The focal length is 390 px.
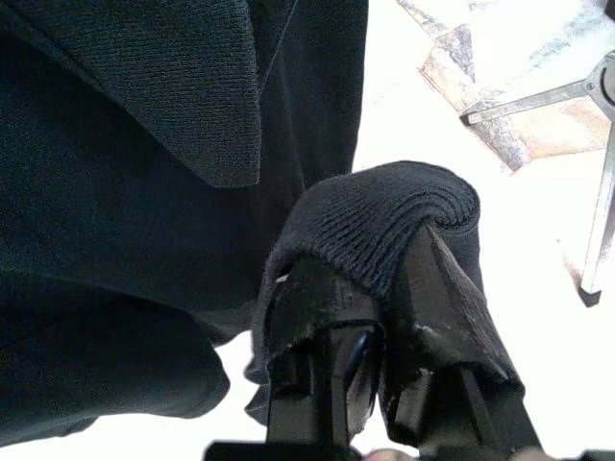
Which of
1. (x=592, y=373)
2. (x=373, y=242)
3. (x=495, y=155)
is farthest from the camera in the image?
(x=495, y=155)

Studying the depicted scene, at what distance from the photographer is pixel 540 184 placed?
0.749m

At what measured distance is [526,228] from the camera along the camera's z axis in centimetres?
72.3

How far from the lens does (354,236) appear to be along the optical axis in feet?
0.219

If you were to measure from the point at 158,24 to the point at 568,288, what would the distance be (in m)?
0.781

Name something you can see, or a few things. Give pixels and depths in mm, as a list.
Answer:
- black fabric (383,206): 71 mm

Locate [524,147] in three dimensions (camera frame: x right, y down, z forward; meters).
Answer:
(0.429, -0.158, 0.778)

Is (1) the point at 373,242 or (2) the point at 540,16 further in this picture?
(2) the point at 540,16

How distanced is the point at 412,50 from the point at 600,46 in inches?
15.17

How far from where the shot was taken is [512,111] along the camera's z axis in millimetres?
686

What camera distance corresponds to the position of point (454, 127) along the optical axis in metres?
0.811

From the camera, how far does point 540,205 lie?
73.5 cm

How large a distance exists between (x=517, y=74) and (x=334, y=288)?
0.957 meters

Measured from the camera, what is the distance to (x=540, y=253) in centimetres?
70.4

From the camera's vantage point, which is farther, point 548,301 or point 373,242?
point 548,301

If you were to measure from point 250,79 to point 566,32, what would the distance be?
1046 millimetres

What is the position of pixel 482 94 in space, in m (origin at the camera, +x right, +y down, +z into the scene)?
(0.371, -0.280, 0.831)

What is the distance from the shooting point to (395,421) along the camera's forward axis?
0.215 feet
